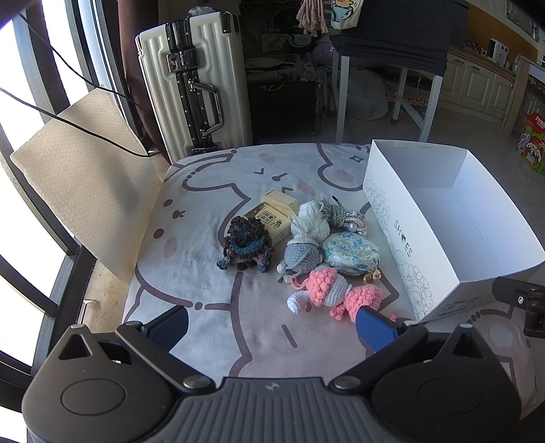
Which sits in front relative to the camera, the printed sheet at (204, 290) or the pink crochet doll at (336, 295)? the pink crochet doll
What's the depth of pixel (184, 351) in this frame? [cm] approx. 32.2cm
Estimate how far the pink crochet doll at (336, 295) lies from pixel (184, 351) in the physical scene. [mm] approx. 223mm
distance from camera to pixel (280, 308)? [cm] approx. 35.5cm
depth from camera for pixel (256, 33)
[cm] approx. 98.1cm
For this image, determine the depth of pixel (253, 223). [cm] approx. 38.6cm
